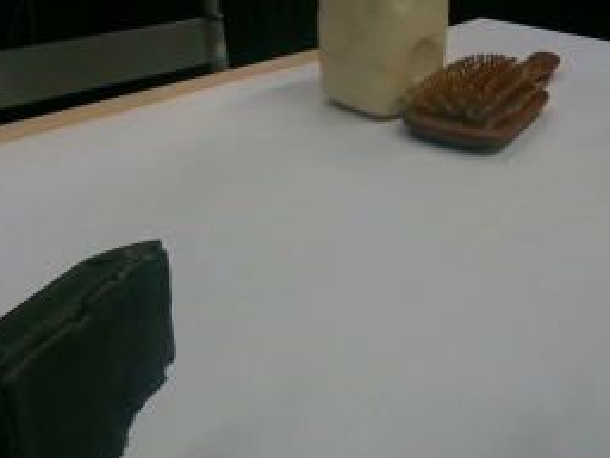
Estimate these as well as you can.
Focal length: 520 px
Q1. nearer the camera? the hairbrush near x=480, y=101 or the spot at pixel x=565, y=456
A1. The closer one is the spot at pixel x=565, y=456.

Q2. Estimate the true distance between the hairbrush near x=480, y=101 and the cup near x=384, y=29. Measure in millimetres.
A2. It comes to 84 millimeters.

Q3. Is the cup near x=384, y=29 farther from the camera than the spot at pixel x=589, y=356, or is it the other way around?
A3. the cup near x=384, y=29

Q4. what is distance of the spot at pixel x=44, y=177 to the camera
Measure in millimetres.
A4. The camera is 348 millimeters from the spot at pixel x=44, y=177.

Q5. Is it the case that the spot at pixel x=325, y=268 lies farther from the camera than the spot at pixel x=372, y=404?
A5. Yes.

Q6. checking depth order, the spot at pixel x=232, y=380 or the spot at pixel x=403, y=87 nearer the camera?
A6. The spot at pixel x=232, y=380, by the look of it.

